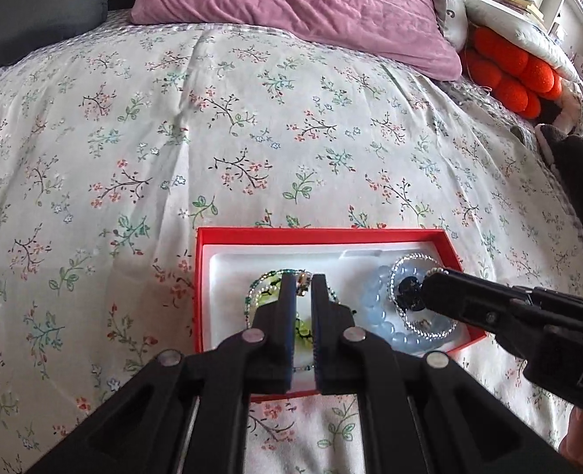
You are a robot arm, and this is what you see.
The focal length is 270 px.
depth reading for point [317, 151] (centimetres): 27.0
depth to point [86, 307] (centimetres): 14.1
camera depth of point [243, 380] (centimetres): 6.5
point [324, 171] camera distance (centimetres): 25.7
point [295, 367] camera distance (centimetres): 12.9
